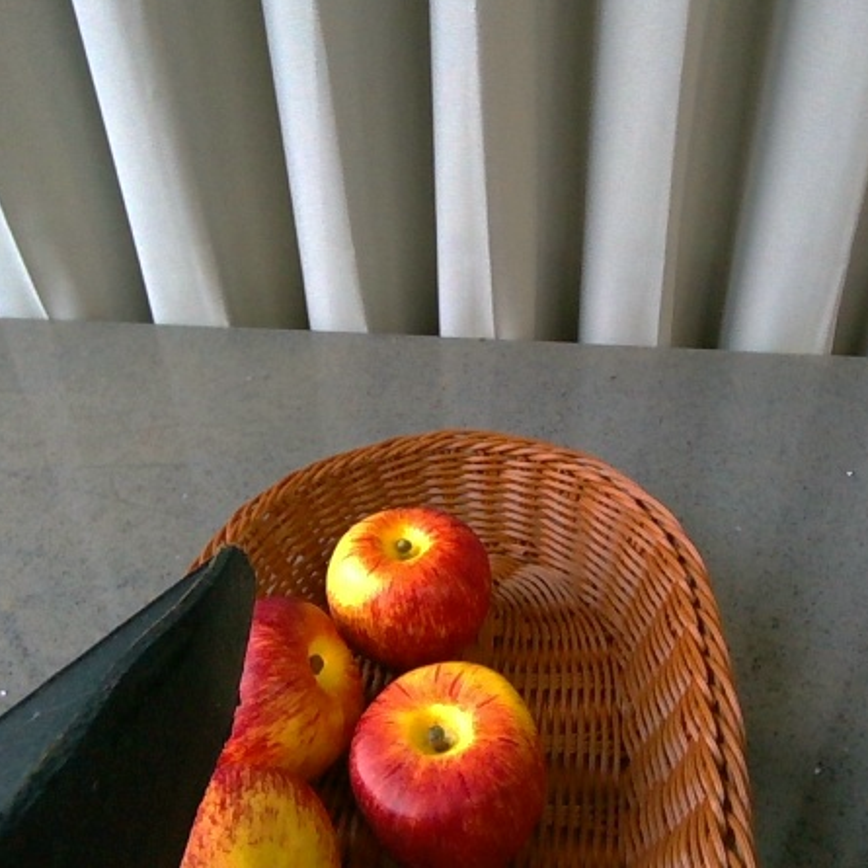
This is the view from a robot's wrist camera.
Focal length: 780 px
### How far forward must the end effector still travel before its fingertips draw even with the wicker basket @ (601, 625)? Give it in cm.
21 centimeters from the fingertips.

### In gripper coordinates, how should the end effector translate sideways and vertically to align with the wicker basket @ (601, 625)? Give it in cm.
Move 5 centimeters right and 22 centimeters down.

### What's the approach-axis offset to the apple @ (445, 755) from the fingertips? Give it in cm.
9 centimeters.

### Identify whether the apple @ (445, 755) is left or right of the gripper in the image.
For the apple @ (445, 755), it's left.

